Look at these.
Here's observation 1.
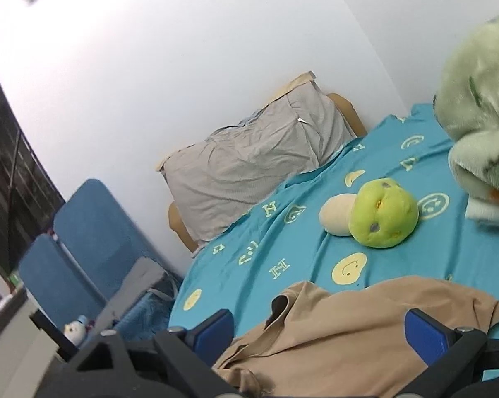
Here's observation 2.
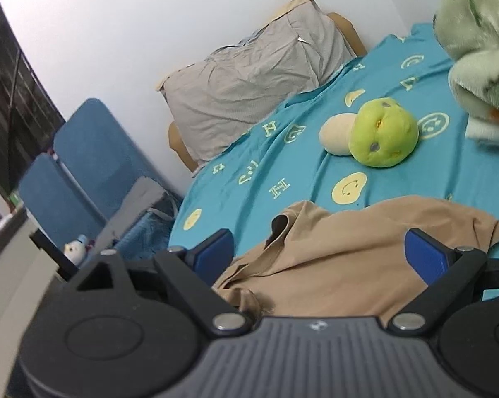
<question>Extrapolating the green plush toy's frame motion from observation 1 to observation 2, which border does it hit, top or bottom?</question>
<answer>top</answer>
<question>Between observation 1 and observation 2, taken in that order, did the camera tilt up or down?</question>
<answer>down</answer>
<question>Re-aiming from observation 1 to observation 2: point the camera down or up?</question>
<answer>down</answer>
